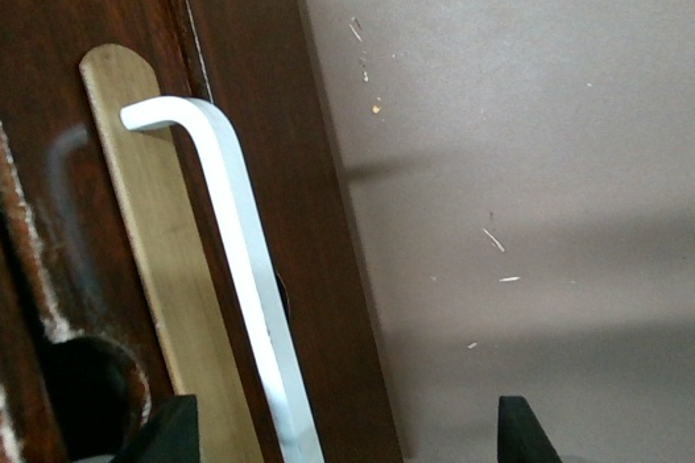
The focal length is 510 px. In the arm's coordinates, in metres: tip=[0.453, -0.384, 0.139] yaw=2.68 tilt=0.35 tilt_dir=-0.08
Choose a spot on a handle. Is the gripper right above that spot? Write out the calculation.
Handle: pixel (240, 236)
Where the gripper would land: (443, 268)
Error right in the image ≈ -0.031 m
Error up in the image ≈ 0.057 m
Image right, in the arm's axes = (cos(yaw), sin(yaw)) = (cos(2.68), sin(2.68)) = (-0.895, 0.445)
Image up, in the arm's axes = (-sin(yaw), cos(yaw)) = (-0.445, -0.895)
Move = error right × image right + error up × image up = -0.031 × (-0.895, 0.445) + 0.057 × (-0.445, -0.895) = (0.002, -0.065) m
New position = tip + move = (0.453, -0.384) + (0.002, -0.065) = (0.455, -0.449) m
Distance to move = √(0.002² + (-0.065)²) = 0.065 m
Lined up (within 0.02 m)? 0.065 ≥ 0.02, so no
